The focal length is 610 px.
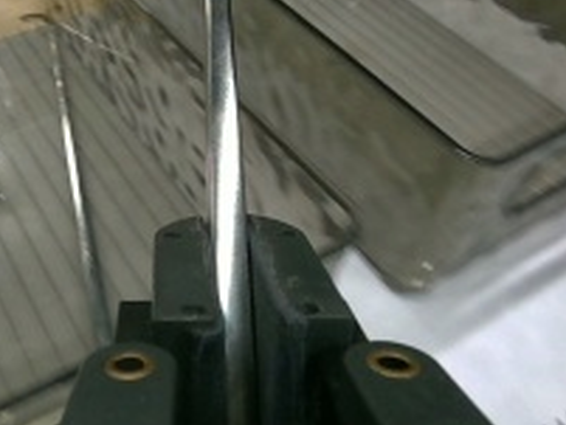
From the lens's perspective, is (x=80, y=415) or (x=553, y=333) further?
(x=553, y=333)

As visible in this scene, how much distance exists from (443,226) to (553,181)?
63 millimetres

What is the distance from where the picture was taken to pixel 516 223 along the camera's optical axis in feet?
0.842

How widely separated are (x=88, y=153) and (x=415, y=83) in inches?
6.83

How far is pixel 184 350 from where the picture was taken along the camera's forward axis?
0.252ft

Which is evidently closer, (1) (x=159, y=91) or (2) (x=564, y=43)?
(1) (x=159, y=91)

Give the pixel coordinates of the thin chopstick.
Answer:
[221, 99]

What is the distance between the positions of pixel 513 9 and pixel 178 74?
0.643 ft

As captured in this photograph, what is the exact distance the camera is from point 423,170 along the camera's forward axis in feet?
0.686

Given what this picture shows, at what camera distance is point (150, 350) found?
73 millimetres

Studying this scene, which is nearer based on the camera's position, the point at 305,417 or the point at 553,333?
the point at 305,417

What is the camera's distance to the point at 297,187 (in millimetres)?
189

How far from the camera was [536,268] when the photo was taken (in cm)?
27.0

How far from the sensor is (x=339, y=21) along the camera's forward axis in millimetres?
365

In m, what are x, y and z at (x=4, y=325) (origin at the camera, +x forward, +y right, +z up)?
(0.213, -0.103, -0.042)

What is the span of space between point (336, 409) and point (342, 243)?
0.094 metres

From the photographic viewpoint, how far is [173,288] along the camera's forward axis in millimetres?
84

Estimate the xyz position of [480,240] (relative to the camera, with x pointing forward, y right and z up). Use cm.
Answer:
(24.6, 7.2, -1.1)
